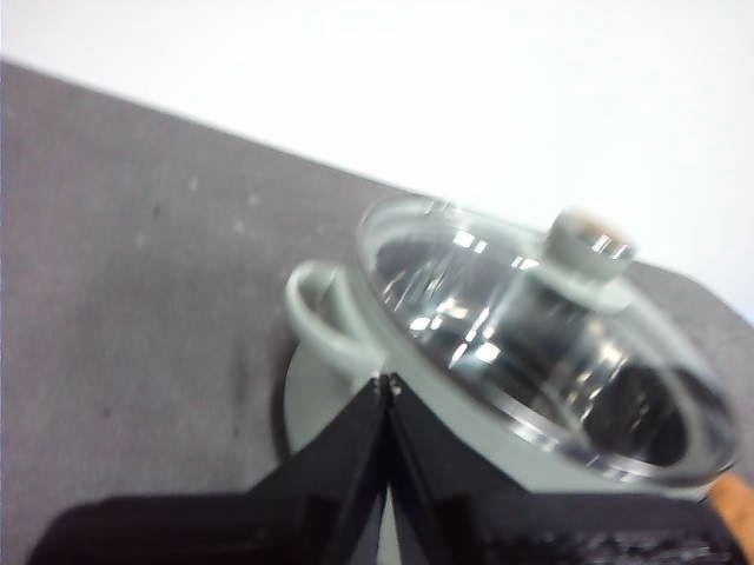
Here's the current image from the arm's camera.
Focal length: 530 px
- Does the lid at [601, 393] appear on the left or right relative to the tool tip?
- Right.
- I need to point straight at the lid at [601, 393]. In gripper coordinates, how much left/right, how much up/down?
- Right: 15.5 cm, down: 13.8 cm.
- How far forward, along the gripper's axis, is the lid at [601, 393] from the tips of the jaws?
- Approx. 21.9 cm.
